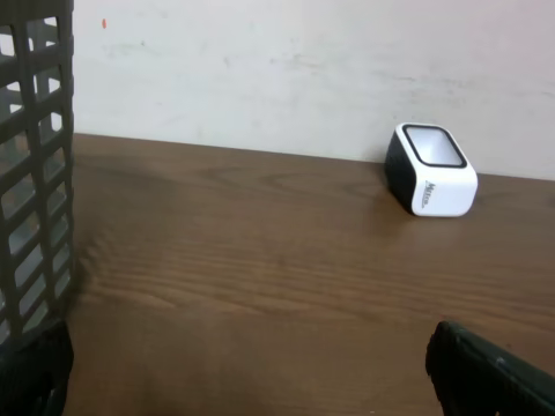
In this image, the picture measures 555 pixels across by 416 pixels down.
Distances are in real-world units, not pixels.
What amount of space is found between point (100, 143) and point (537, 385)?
0.601 metres

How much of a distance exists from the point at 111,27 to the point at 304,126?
32.0 centimetres

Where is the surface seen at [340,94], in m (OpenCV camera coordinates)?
(0.096, -0.176, 0.590)

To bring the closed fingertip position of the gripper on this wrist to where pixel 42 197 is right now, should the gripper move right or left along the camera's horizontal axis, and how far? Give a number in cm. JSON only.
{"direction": "left", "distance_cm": 12.3}

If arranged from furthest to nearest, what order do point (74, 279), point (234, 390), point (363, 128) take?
point (363, 128) > point (74, 279) > point (234, 390)

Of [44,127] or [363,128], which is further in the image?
[363,128]

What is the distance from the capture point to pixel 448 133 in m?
0.552

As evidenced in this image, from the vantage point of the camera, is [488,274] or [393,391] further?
[488,274]

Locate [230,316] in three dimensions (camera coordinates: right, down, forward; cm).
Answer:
(-4.0, 9.1, 31.4)

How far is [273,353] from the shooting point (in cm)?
29.2

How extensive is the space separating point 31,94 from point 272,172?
407 millimetres

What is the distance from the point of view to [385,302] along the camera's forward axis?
1.188 ft

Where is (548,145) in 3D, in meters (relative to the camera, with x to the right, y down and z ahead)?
(0.456, -0.106, 0.666)

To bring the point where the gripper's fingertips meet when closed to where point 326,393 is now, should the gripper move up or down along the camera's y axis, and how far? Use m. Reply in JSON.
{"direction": "down", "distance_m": 0.099}

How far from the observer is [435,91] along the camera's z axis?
601 millimetres

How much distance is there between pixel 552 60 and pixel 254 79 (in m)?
0.444

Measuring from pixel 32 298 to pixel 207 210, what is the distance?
244mm

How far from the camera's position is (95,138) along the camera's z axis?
57.4cm

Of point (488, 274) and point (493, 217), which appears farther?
point (493, 217)

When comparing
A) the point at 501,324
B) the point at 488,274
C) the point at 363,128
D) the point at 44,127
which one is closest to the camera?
the point at 44,127

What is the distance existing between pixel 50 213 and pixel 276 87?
42.7cm

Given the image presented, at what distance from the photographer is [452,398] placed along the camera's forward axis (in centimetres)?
8.9

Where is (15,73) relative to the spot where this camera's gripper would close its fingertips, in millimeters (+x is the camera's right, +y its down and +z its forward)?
(-104, -92, 57)

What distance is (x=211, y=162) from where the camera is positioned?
1.839 ft

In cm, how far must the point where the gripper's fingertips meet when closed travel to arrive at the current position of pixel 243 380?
19.5

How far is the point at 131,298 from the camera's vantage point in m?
0.312

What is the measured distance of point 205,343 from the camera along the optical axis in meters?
0.288
